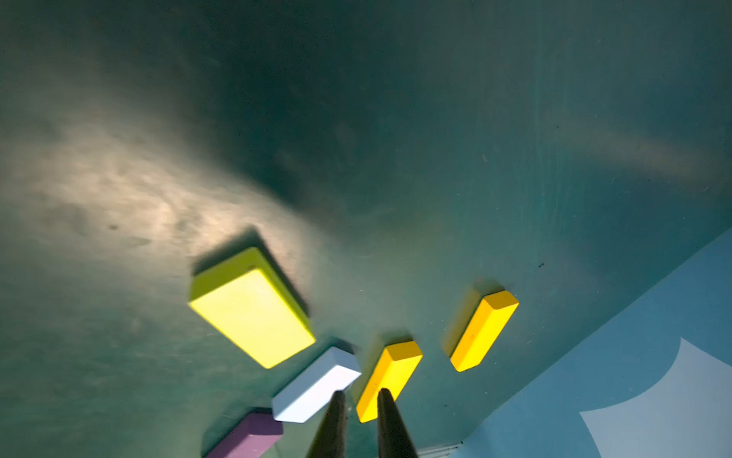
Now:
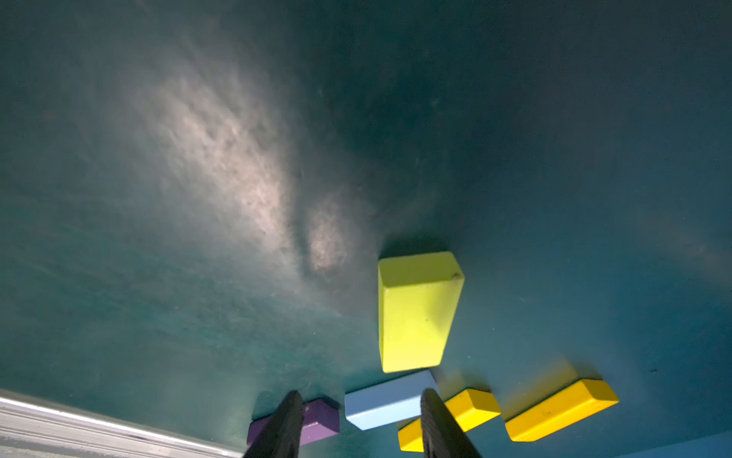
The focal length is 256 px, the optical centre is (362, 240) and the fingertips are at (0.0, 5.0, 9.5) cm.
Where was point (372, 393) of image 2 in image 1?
[291, 388]
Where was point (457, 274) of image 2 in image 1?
[253, 266]
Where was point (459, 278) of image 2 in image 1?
[256, 268]
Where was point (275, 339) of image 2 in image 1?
[156, 381]
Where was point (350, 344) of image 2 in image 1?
[234, 356]
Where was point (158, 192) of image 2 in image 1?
out of view
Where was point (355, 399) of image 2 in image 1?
[279, 399]
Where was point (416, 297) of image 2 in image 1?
[226, 298]
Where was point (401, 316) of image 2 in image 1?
[231, 319]
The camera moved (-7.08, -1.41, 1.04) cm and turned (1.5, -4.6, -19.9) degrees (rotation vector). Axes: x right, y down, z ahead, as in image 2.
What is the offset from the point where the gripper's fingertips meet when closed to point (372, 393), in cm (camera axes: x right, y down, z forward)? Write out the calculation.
Same point in image 1: (291, 388)
Lens distortion: small
Corrected for the turn = (291, 388) rotated by (-1.5, 4.6, 19.9) degrees = (265, 364)
Parallax in x = 265 - 372 = -107 px
Pixels from centre = 265 - 362 = -97 px
Depth = (focal length · move right - pixels from centre · move ahead) / parallax = (256 · (-7.08) - (-97) · 1.04) / (-107) = (-1812.48 - (-100.88)) / (-107) = -1711.6 / (-107) = 16.0 cm
Right of the camera ≈ 0.7 cm
Down from the camera ≈ 8.9 cm
From the fingertips = (right, down, depth) - fingertips = (0.7, 8.9, 16.0) - (0.0, 5.0, 9.5) = (0.7, 3.9, 6.5) cm
Between the fingers? no
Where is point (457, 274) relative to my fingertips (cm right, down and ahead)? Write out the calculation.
Same point in image 1: (253, 266)
Lens distortion: small
Corrected for the turn = (253, 266) rotated by (-1.5, 4.6, 19.9) degrees = (273, 238)
Parallax in x = 273 - 457 = -184 px
Pixels from centre = 273 - 362 = -89 px
Depth = (focal length · move right - pixels from centre · move ahead) / parallax = (256 · (-7.08) - (-89) · 1.04) / (-184) = (-1812.48 - (-92.56)) / (-184) = -1719.92 / (-184) = 9.3 cm
Right of the camera = (x - centre x) · depth / focal length = (457 - 362) · 9.3 / 256 = 3.5 cm
Down from the camera = (y - centre y) · depth / focal length = (274 - 240) · 9.3 / 256 = 1.2 cm
From the fingertips = (right, down, depth) - fingertips = (3.5, 1.2, 9.3) - (0.0, 5.0, 9.5) = (3.5, -3.8, -0.2) cm
Between the fingers? no
